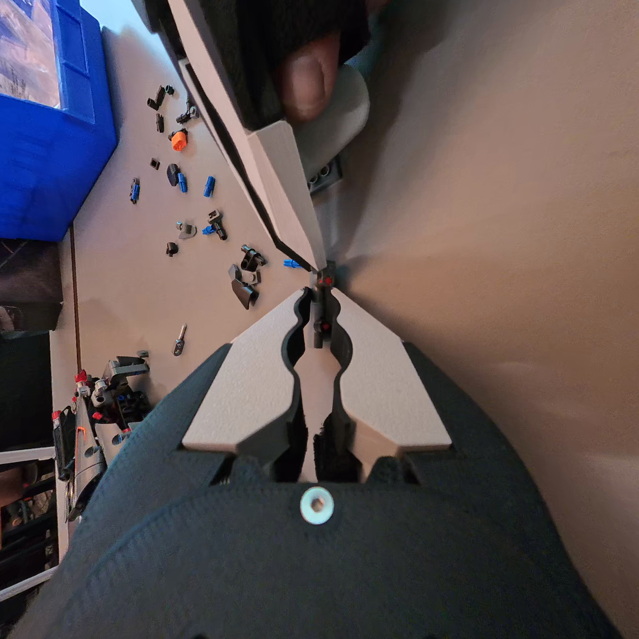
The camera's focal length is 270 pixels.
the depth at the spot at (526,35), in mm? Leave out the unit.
103
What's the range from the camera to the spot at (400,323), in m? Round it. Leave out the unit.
0.13
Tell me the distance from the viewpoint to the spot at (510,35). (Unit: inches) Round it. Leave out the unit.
4
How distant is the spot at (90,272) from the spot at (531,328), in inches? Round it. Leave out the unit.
19
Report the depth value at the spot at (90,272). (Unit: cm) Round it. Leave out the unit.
38
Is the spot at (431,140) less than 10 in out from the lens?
Yes.
